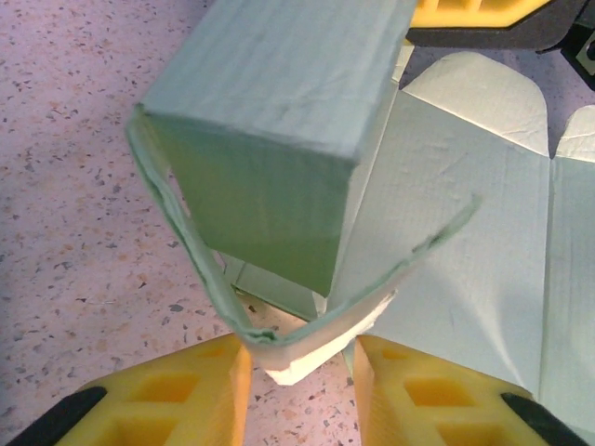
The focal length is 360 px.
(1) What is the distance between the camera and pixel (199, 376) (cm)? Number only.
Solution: 7.0
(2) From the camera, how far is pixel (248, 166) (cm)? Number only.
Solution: 6.0
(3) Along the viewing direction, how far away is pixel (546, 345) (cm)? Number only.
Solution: 16.7
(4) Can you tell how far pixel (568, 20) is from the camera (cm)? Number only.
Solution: 8.8
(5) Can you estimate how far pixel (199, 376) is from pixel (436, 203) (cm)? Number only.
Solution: 15.4
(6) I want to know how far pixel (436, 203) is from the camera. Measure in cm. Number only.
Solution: 18.7
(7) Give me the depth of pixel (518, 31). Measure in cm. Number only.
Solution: 9.1
